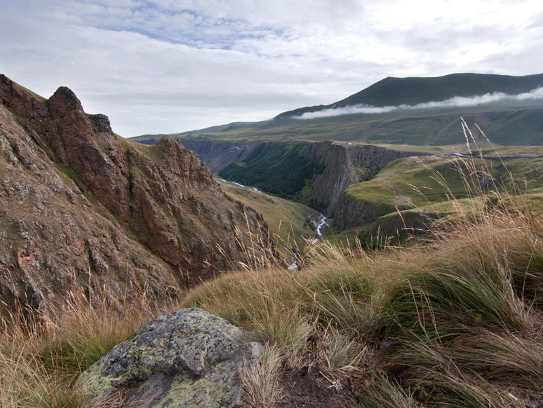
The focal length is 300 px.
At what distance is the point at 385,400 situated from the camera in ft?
7.54

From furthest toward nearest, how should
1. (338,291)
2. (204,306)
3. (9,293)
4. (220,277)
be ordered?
(9,293) → (220,277) → (204,306) → (338,291)

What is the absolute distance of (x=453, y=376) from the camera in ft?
7.49

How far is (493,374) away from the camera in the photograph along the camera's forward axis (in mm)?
2271

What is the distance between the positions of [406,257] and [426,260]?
0.73 m

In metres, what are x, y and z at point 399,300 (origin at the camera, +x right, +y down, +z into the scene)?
(1.50, 1.13, 3.51)

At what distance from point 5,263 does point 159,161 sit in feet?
112

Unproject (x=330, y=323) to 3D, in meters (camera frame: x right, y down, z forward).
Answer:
(0.70, 1.40, 3.51)

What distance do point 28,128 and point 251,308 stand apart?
56.2 metres

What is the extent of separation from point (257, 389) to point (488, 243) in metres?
3.00

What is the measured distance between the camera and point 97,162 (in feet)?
156

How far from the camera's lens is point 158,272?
42836 mm

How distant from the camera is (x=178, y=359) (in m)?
2.98

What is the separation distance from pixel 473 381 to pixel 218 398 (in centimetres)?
196

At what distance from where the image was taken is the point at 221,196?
214 feet

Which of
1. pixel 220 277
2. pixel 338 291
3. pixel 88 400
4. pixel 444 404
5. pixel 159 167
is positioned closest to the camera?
pixel 444 404

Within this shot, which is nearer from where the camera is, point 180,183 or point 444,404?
point 444,404

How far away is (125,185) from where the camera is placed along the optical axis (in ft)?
162

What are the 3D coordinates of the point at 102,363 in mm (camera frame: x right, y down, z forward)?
(-1765, 1667, 3068)

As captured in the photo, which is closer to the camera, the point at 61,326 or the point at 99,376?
the point at 99,376

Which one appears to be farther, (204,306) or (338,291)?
(204,306)

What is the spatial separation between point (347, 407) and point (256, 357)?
0.89 meters

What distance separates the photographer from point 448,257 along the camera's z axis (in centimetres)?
365
